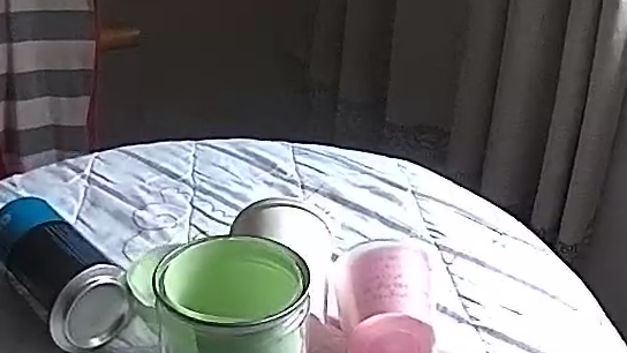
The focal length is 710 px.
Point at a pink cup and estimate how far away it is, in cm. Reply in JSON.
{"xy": [380, 282], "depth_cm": 43.1}
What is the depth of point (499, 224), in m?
0.606
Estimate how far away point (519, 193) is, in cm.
111.5
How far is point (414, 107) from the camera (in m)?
1.331
